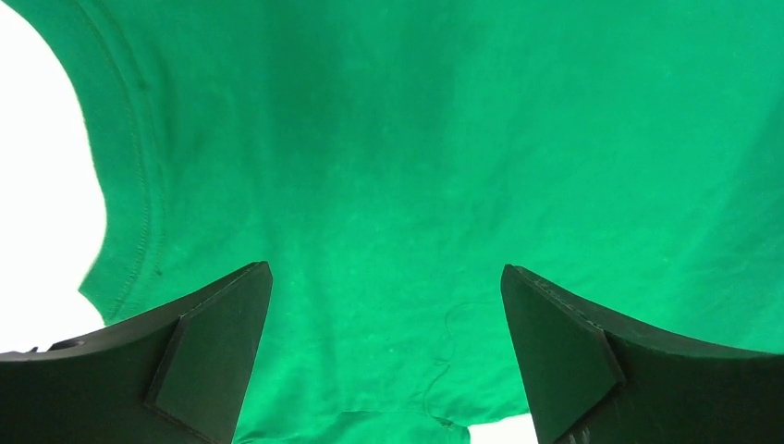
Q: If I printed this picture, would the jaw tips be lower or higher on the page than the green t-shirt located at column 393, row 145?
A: Lower.
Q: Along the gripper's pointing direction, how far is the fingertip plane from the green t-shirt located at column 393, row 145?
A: 76 mm.
